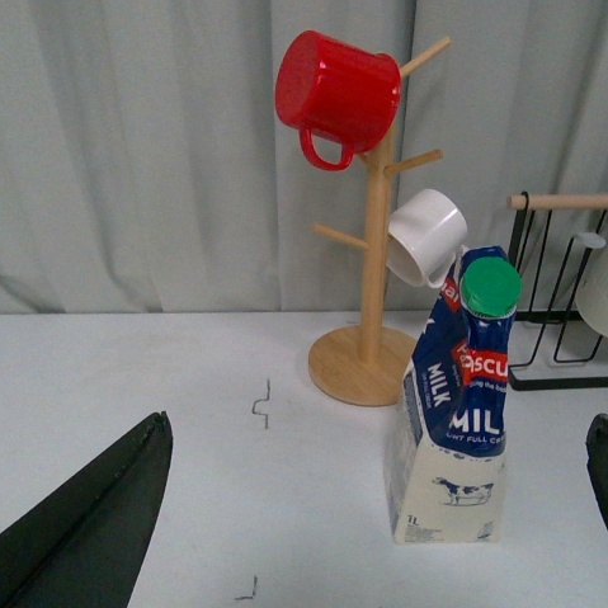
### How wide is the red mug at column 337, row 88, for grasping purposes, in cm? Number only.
8.7

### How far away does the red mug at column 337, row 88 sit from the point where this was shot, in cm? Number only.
33.4

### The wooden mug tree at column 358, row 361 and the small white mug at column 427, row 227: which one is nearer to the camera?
small white mug

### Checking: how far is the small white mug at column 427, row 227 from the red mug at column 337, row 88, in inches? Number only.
6.2

